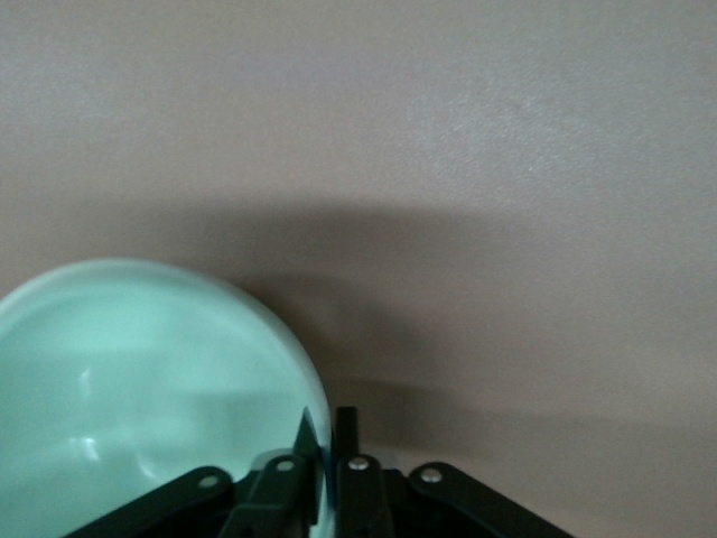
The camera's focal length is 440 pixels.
the spot at pixel (616,480) farther than the spot at pixel (688,185) by:
0.023 m
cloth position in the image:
cloth not visible
the green bowl @ (134,392) depth from viewpoint:
0.172 m
Euclidean distance the spot at pixel (164,387) to the spot at pixel (618,287):
0.178 m
